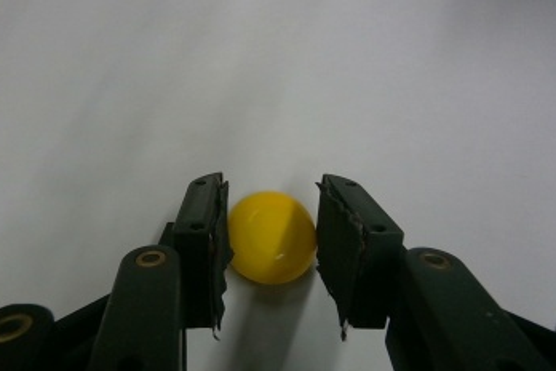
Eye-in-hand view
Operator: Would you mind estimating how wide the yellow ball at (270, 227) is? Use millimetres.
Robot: 23
